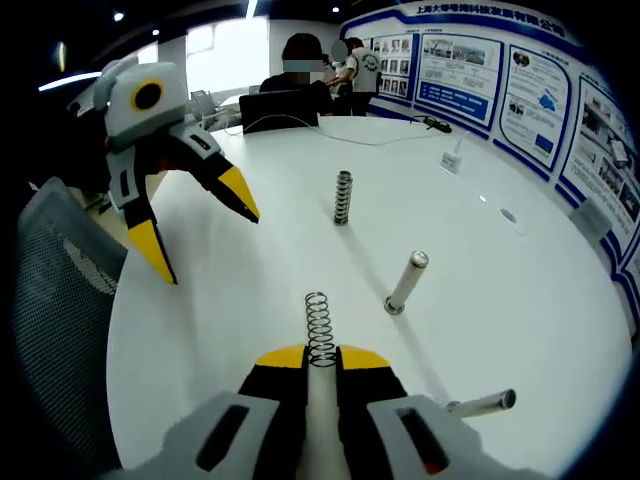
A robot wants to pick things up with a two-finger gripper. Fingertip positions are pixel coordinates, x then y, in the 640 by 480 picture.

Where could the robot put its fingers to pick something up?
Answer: [[386, 285], [421, 289]]

